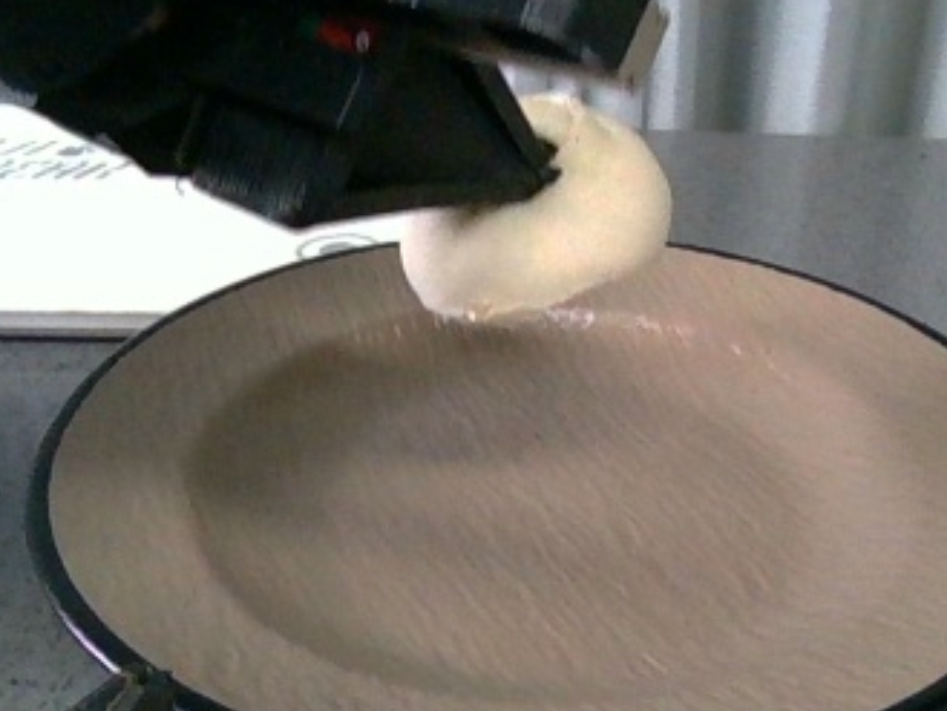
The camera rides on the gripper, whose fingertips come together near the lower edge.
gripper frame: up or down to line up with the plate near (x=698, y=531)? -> down
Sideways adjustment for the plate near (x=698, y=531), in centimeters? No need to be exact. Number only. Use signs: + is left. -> -3
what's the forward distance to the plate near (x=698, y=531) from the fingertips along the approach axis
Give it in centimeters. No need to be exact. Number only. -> 15
